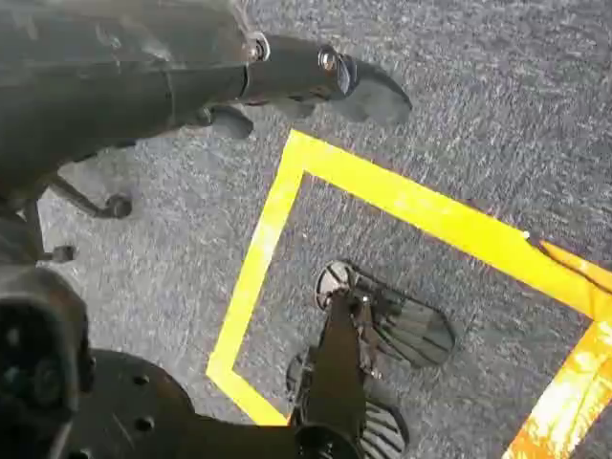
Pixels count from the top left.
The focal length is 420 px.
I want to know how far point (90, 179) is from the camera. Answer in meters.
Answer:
It's 1.17 m away.
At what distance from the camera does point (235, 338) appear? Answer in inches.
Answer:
Point (235, 338) sits about 35 in away.
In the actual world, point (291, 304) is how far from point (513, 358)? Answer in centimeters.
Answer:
I'd say 39 cm.
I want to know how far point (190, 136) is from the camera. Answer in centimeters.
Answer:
Maybe 94 cm.
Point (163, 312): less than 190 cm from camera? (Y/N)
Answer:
Y.
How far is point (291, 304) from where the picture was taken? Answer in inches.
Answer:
I'd say 31 in.
